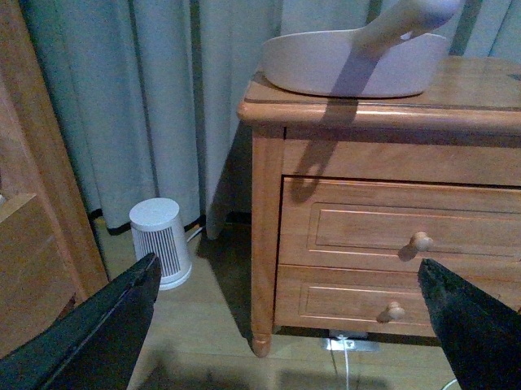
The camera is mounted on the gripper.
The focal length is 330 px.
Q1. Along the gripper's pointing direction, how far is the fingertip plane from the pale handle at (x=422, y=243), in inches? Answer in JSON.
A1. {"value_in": 10.2}

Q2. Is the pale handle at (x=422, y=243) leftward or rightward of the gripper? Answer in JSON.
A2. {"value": "right"}

